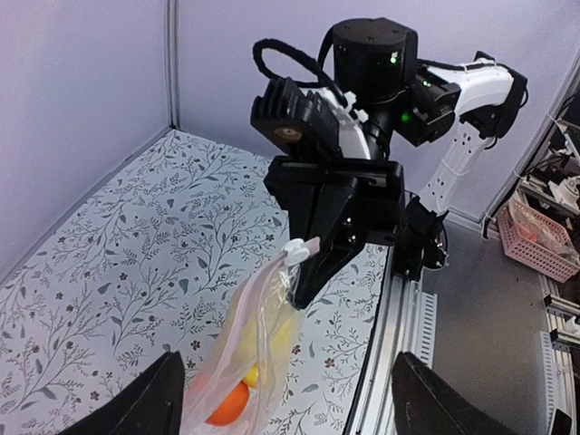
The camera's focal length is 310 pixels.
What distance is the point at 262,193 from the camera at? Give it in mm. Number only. 754
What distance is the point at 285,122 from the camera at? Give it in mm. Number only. 151
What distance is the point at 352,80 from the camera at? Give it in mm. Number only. 216
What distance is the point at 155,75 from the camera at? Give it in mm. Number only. 782
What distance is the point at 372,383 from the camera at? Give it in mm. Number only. 459
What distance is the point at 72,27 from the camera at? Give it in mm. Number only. 450
